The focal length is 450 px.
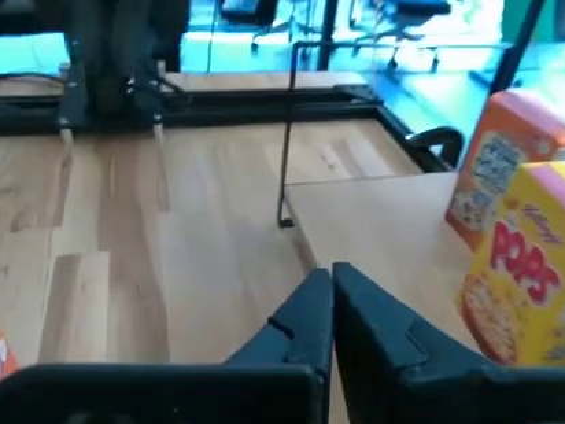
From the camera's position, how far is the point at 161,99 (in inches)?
23.48

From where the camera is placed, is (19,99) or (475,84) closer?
(19,99)

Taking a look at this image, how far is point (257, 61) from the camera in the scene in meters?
3.023

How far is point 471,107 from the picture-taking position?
278.7 cm

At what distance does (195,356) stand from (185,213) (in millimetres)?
168

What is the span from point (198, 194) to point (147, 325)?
174mm

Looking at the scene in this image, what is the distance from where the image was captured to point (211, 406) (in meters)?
0.036

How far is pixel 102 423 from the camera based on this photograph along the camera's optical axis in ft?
0.121

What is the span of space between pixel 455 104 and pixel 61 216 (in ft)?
9.200

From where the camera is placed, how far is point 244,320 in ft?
1.167

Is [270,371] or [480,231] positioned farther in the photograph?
[480,231]

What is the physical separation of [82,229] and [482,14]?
3.700 m

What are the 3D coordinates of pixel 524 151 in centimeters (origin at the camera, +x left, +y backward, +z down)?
(-17.0, -30.6, -4.2)

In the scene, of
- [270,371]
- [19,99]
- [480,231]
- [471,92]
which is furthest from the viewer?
[471,92]

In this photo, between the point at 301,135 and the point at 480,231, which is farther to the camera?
the point at 301,135

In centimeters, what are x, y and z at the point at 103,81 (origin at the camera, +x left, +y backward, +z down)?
(21.5, -53.3, -15.7)

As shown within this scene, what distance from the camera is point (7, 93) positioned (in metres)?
0.614

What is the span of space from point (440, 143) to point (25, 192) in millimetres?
482

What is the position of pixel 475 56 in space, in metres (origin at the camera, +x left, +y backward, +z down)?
(-1.480, -3.349, -1.190)

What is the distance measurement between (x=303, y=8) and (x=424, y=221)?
3.232 meters

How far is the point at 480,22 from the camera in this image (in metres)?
3.347

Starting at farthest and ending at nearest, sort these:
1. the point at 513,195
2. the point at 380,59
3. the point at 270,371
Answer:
the point at 380,59, the point at 513,195, the point at 270,371

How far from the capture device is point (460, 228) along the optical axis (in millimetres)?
383
